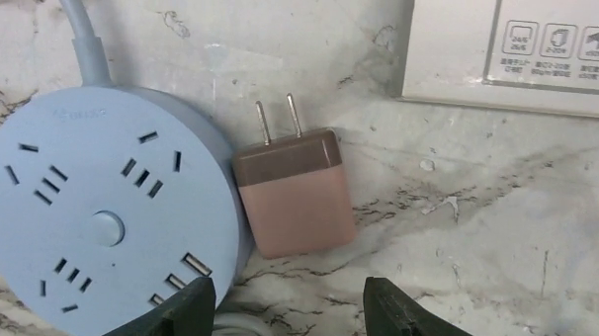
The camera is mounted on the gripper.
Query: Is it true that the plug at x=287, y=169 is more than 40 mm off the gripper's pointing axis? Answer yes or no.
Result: no
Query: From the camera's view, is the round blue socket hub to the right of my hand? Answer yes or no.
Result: no
